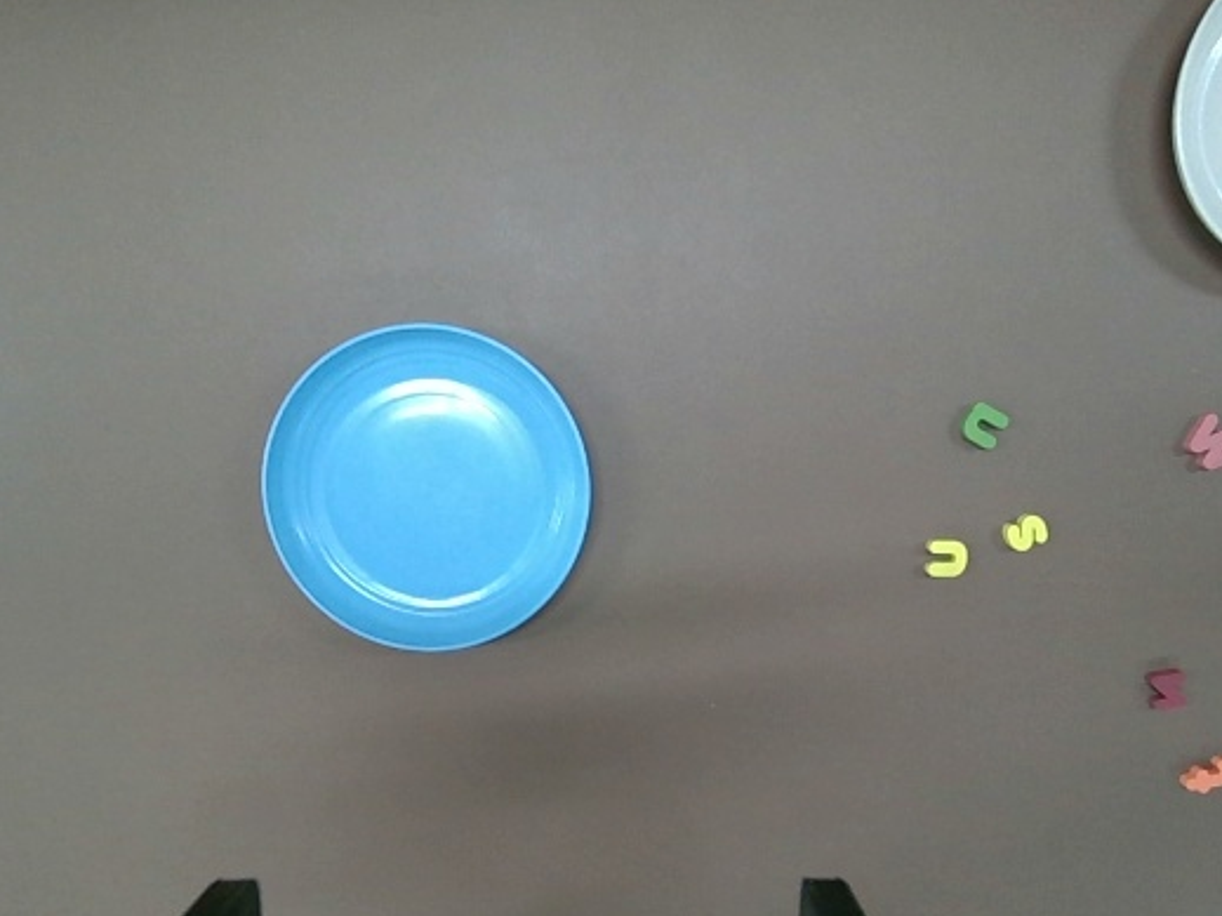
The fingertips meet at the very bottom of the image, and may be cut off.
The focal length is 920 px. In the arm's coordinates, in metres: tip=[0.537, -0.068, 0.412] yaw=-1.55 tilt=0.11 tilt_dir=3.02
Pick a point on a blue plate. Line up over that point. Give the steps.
Blue plate: at (424, 483)
Where the gripper would land: (584, 529)
Offset right in the image ~ -0.098 m
Offset up in the image ~ 0.027 m
Image right, in the arm's axes = (cos(yaw), sin(yaw)) = (cos(-1.55), sin(-1.55)) = (0.021, -1.000)
Image up, in the arm's axes = (-sin(yaw), cos(yaw)) = (1.000, 0.021)
Move = offset right * image right + offset up * image up = -0.098 * (0.021, -1.000) + 0.027 * (1.000, 0.021) = (0.025, 0.099) m
Goal = tip + move = (0.537, -0.068) + (0.025, 0.099) = (0.562, 0.031) m
Length of the move = sqrt(0.025**2 + 0.099**2) = 0.102 m
Lined up before the move (within 0.02 m)? 0.102 >= 0.02, so no
